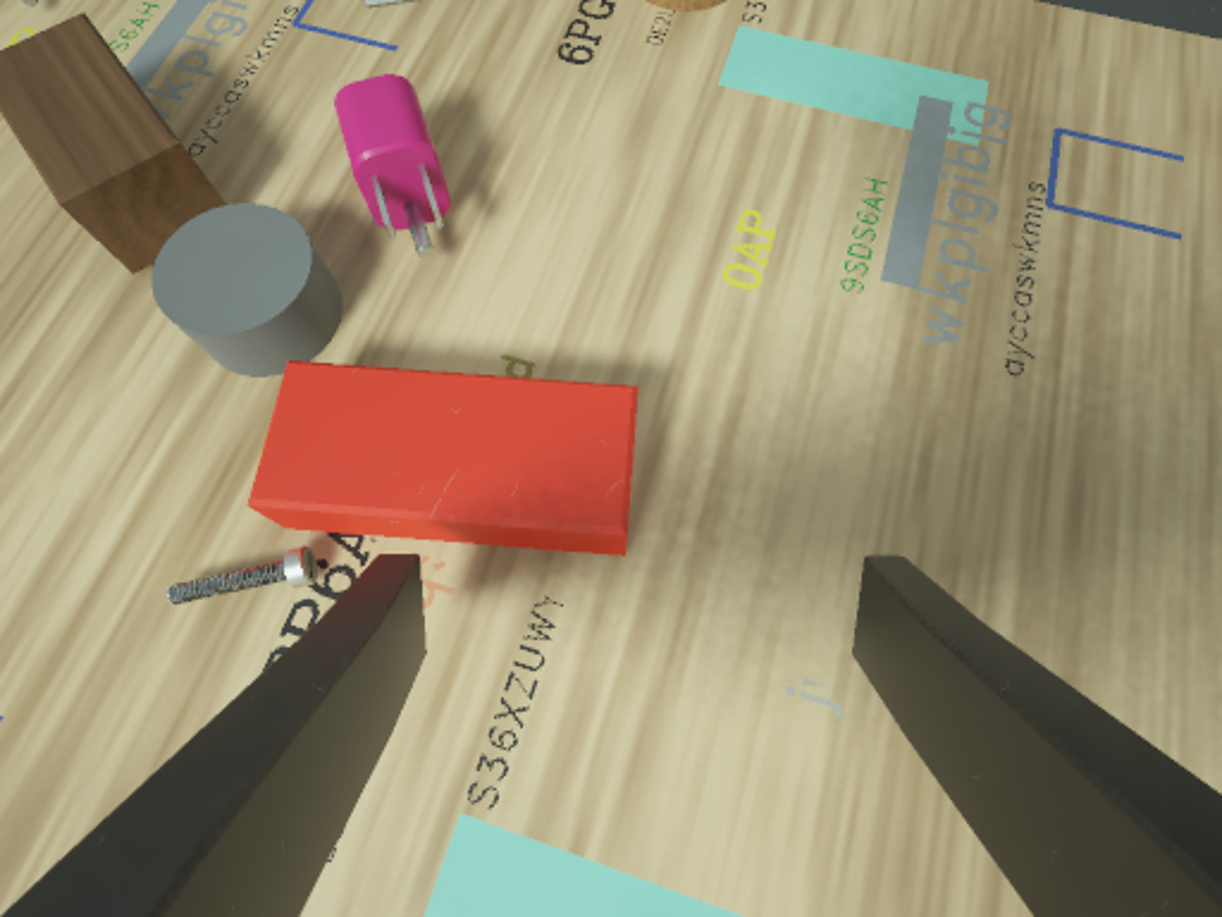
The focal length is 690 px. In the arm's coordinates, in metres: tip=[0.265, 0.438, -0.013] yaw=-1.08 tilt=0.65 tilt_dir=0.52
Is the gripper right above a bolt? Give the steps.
Bolt: at (249, 579)
Where the gripper would land if lowered straight down: (637, 622)
Error right in the picture ~ -0.091 m
Error up in the picture ~ 0.009 m
Picture right, in the arm's axes = (cos(yaw), sin(yaw)) = (cos(-1.08), sin(-1.08)) = (0.471, -0.882)
Picture up, in the arm's axes = (-sin(yaw), cos(yaw)) = (0.882, 0.471)
Move = error right * picture right + error up * picture up = -0.091 * (0.471, -0.882) + 0.009 * (0.882, 0.471) = (-0.035, 0.085) m
New position = tip + move = (0.265, 0.438) + (-0.035, 0.085) = (0.230, 0.523) m
Length of the move = sqrt((-0.035)**2 + 0.085**2) = 0.092 m
Lined up (within 0.02 m)? 0.092 >= 0.02, so no
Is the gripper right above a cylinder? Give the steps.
Cylinder: at (249, 290)
Where the gripper would land if lowered straight down: (637, 622)
Error right in the picture ~ -0.097 m
Error up in the picture ~ 0.078 m
Picture right, in the arm's axes = (cos(yaw), sin(yaw)) = (cos(-1.08), sin(-1.08)) = (0.471, -0.882)
Picture up, in the arm's axes = (-sin(yaw), cos(yaw)) = (0.882, 0.471)
Move = error right * picture right + error up * picture up = -0.097 * (0.471, -0.882) + 0.078 * (0.882, 0.471) = (0.023, 0.122) m
New position = tip + move = (0.265, 0.438) + (0.023, 0.122) = (0.288, 0.560) m
Length of the move = sqrt(0.023**2 + 0.122**2) = 0.124 m
Lined up (within 0.02 m)? 0.124 >= 0.02, so no
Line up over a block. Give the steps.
Block: at (449, 457)
Where the gripper would land if lowered straight down: (637, 622)
Error right in the picture ~ -0.043 m
Error up in the picture ~ 0.033 m
Picture right, in the arm's axes = (cos(yaw), sin(yaw)) = (cos(-1.08), sin(-1.08)) = (0.471, -0.882)
Picture up, in the arm's axes = (-sin(yaw), cos(yaw)) = (0.882, 0.471)
Move = error right * picture right + error up * picture up = -0.043 * (0.471, -0.882) + 0.033 * (0.882, 0.471) = (0.009, 0.053) m
New position = tip + move = (0.265, 0.438) + (0.009, 0.053) = (0.274, 0.491) m
Length of the move = sqrt(0.009**2 + 0.053**2) = 0.054 m
Lined up before moving (within 0.02 m)? 0.054 >= 0.02, so no
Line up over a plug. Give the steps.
Plug: at (392, 156)
Where the gripper would land if lowered straight down: (637, 622)
Error right in the picture ~ -0.064 m
Error up in the picture ~ 0.114 m
Picture right, in the arm's axes = (cos(yaw), sin(yaw)) = (cos(-1.08), sin(-1.08)) = (0.471, -0.882)
Picture up, in the arm's axes = (-sin(yaw), cos(yaw)) = (0.882, 0.471)
Move = error right * picture right + error up * picture up = -0.064 * (0.471, -0.882) + 0.114 * (0.882, 0.471) = (0.070, 0.110) m
New position = tip + move = (0.265, 0.438) + (0.070, 0.110) = (0.335, 0.548) m
Length of the move = sqrt(0.070**2 + 0.110**2) = 0.130 m
Lined up before moving (within 0.02 m)? 0.130 >= 0.02, so no
